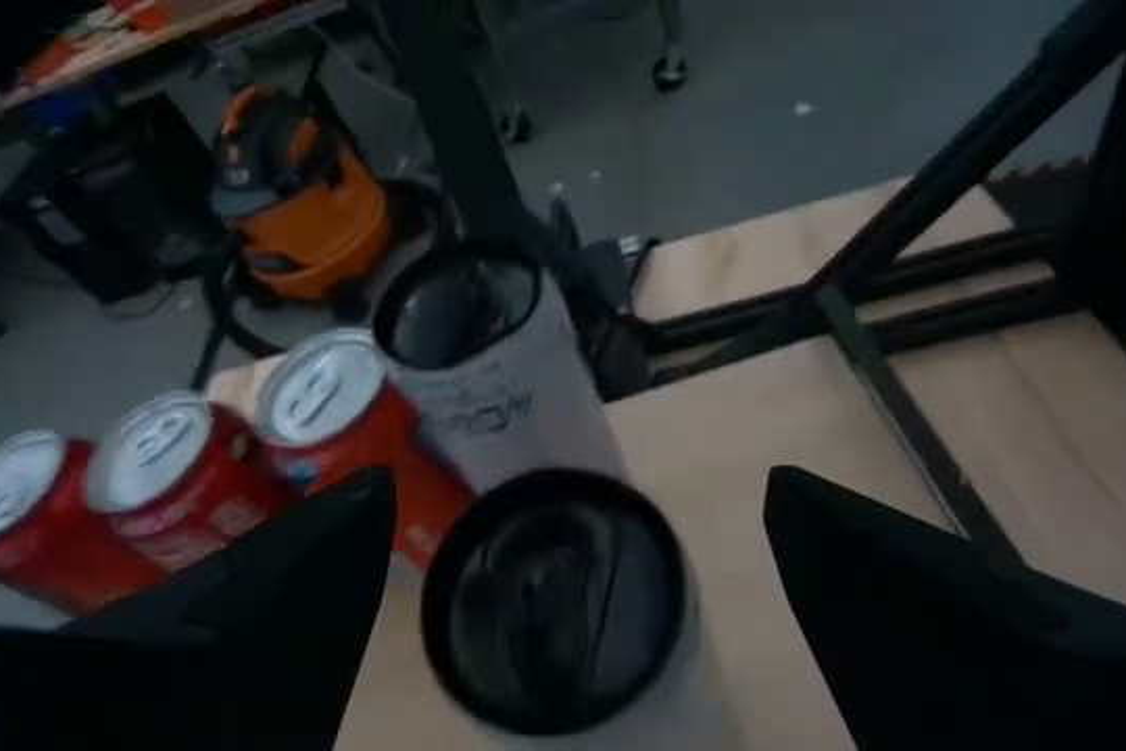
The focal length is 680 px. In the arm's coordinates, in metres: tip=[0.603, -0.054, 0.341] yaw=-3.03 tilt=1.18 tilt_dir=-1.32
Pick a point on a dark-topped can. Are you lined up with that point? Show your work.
Dark-topped can: pixel (553, 608)
Where the gripper would land if lowered vertically: (641, 609)
Gap right in the picture: about -0.017 m
Gap up in the picture: about 0.002 m
Picture right, in the arm's axes = (cos(yaw), sin(yaw)) = (cos(-3.03), sin(-3.03)) = (-0.994, -0.111)
Picture up, in the arm's axes = (-sin(yaw), cos(yaw)) = (0.111, -0.994)
Move = gap right * picture right + gap up * picture up = -0.017 * (-0.994, -0.111) + 0.002 * (0.111, -0.994) = (0.017, 0.000) m
Goal = tip + move = (0.603, -0.054) + (0.017, 0.000) = (0.620, -0.054) m
Length of the move = sqrt(0.017^2 + 0.000^2) = 0.017 m
Lined up (within 0.02 m)? 0.017 < 0.02, so yes
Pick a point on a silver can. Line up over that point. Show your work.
Silver can: pixel (480, 366)
Where the gripper would land if lowered vertically: (641, 609)
Gap right in the picture: about -0.032 m
Gap up in the picture: about 0.070 m
Picture right, in the arm's axes = (cos(yaw), sin(yaw)) = (cos(-3.03), sin(-3.03)) = (-0.994, -0.111)
Picture up, in the arm's axes = (-sin(yaw), cos(yaw)) = (0.111, -0.994)
Move = gap right * picture right + gap up * picture up = -0.032 * (-0.994, -0.111) + 0.070 * (0.111, -0.994) = (0.040, -0.066) m
Goal = tip + move = (0.603, -0.054) + (0.040, -0.066) = (0.643, -0.120) m
Length of the move = sqrt(0.040^2 + (-0.066)^2) = 0.077 m
Lined up to begin with (within 0.02 m)? 0.077 >= 0.02, so no
